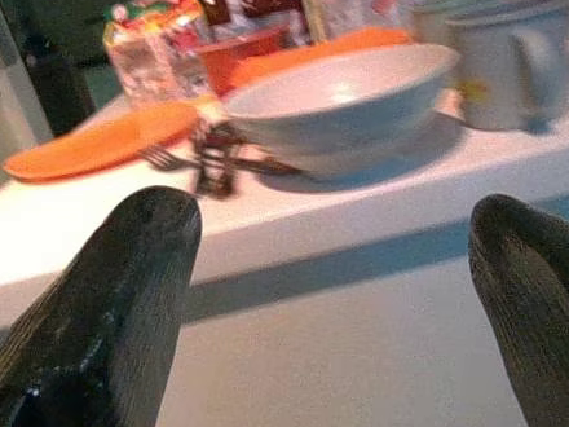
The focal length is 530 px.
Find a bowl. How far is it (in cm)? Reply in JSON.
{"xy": [331, 117], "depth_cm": 30.2}
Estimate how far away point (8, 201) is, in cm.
52.9
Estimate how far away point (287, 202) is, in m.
0.35
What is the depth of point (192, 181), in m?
0.44
